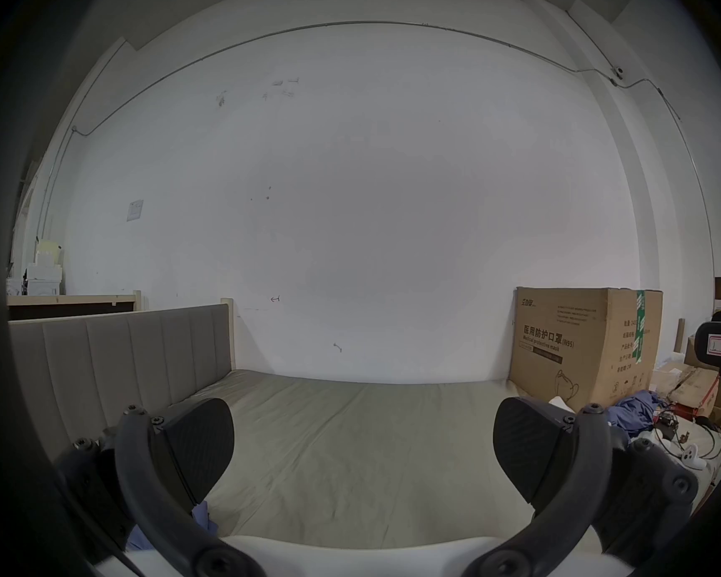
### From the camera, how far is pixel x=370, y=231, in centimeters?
113.3 centimeters.

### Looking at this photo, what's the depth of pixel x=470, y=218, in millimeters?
1093 millimeters.

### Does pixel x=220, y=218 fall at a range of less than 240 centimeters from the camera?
Yep.

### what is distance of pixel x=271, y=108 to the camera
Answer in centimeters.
117.1 centimeters.

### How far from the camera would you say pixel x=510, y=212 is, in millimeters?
1071 millimeters.

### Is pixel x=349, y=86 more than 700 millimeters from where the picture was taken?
Yep.

